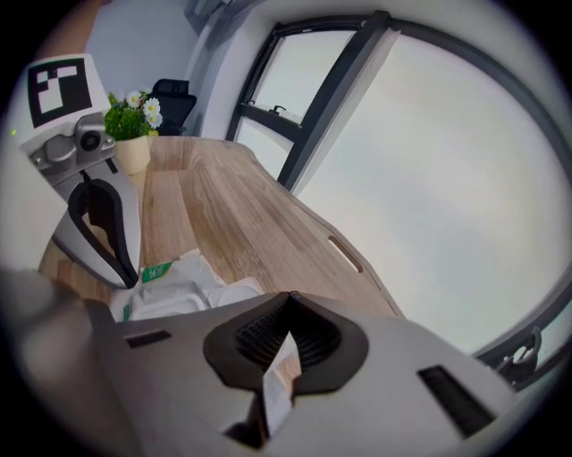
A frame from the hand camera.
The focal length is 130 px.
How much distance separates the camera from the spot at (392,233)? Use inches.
21.1
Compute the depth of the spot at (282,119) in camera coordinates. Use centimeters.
69.9
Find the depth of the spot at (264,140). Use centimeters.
86.8
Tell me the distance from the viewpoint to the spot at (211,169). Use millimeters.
326
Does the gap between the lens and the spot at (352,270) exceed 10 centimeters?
Yes
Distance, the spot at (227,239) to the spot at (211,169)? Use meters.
0.248
